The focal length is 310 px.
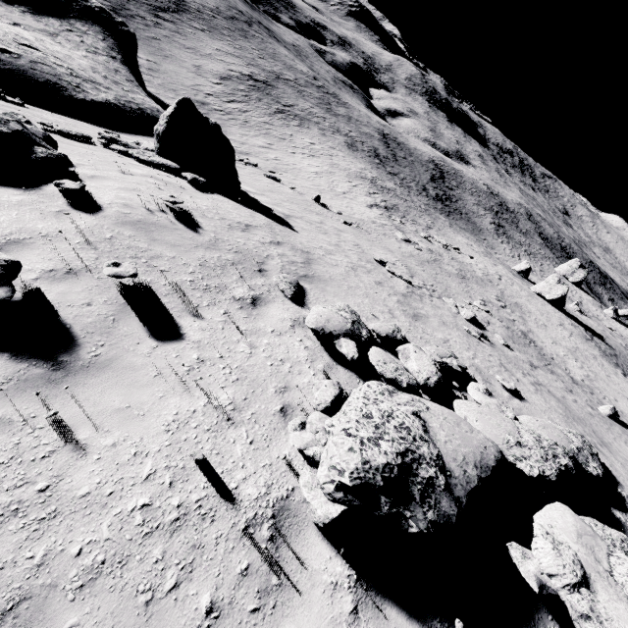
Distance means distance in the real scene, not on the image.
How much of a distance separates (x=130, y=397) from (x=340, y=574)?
311 centimetres

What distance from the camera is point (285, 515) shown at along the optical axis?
133 inches

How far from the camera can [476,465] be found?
161 inches

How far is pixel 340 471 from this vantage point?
10.6ft

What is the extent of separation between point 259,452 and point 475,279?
24557mm

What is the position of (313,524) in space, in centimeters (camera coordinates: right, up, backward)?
(-1, -228, -341)

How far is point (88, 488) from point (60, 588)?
738 mm

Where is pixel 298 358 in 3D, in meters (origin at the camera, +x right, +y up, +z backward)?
(-0.26, -0.77, -5.45)

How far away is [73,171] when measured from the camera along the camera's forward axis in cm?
820

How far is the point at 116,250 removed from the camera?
19.5 ft

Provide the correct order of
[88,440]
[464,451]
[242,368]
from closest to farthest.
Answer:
1. [88,440]
2. [464,451]
3. [242,368]

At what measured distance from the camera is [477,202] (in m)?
78.9

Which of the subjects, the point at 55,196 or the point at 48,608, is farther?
the point at 55,196

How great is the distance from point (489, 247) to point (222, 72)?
5441cm

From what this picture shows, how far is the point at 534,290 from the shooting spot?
32.0m

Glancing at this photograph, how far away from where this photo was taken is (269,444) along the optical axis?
3.95 m

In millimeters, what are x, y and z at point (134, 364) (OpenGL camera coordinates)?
(-2513, -709, -4406)

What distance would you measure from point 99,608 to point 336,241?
43.4 feet

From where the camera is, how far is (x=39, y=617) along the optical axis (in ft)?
8.01

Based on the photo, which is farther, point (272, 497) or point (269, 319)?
point (269, 319)

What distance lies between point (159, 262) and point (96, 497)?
14.5ft

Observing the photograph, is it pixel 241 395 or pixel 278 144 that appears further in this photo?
pixel 278 144

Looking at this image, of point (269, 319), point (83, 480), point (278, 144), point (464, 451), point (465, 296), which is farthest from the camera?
point (278, 144)
